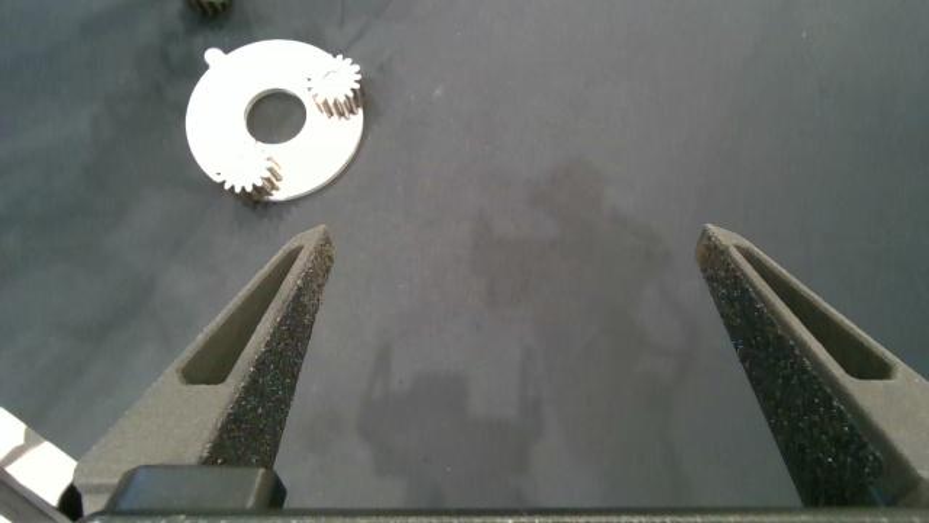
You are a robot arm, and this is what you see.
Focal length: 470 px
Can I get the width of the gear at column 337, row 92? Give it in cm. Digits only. 4.0
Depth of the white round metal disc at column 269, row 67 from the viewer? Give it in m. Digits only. 0.384
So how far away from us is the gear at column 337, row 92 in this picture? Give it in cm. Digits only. 36.5
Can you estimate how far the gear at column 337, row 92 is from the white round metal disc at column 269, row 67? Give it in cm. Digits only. 7.0
